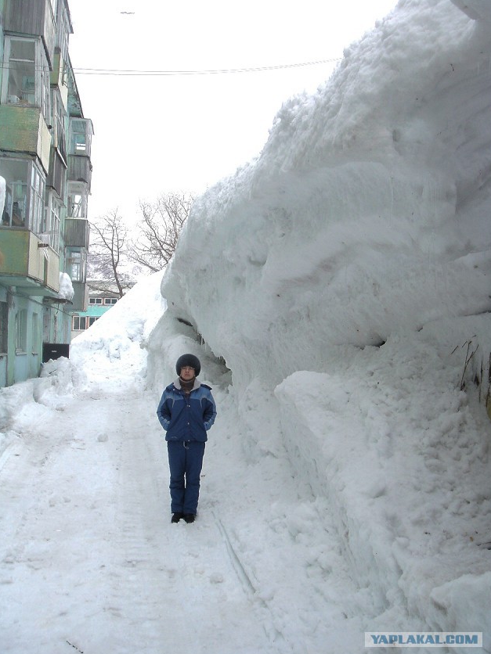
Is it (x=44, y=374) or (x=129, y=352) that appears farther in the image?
(x=129, y=352)

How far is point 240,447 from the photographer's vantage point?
619cm

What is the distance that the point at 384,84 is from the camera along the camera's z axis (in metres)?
3.10

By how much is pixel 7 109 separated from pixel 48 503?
9.16m

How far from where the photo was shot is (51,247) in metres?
12.6

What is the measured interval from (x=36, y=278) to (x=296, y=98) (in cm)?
824

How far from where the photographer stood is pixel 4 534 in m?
4.02

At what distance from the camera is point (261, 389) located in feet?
21.1

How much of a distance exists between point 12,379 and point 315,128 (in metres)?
10.2

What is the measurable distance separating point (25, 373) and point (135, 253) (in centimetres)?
2766

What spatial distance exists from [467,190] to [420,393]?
1.54m

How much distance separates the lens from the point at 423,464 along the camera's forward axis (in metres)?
3.30

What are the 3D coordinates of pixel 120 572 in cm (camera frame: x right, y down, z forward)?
(-89, 176, 349)

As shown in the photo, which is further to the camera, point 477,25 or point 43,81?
point 43,81

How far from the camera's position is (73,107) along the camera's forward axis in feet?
65.6

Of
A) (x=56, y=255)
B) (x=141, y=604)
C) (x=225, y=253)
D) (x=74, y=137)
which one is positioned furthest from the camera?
(x=74, y=137)

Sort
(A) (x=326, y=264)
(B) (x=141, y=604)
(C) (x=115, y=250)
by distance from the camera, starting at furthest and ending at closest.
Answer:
(C) (x=115, y=250), (A) (x=326, y=264), (B) (x=141, y=604)

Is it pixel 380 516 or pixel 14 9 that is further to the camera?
pixel 14 9

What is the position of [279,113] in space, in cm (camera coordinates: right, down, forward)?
(32, -205, 468)

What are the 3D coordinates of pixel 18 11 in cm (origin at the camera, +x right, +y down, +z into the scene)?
(-502, -698, 1082)

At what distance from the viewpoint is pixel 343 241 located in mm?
4522

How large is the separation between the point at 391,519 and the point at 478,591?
2.90 ft

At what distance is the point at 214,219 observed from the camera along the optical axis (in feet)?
22.2
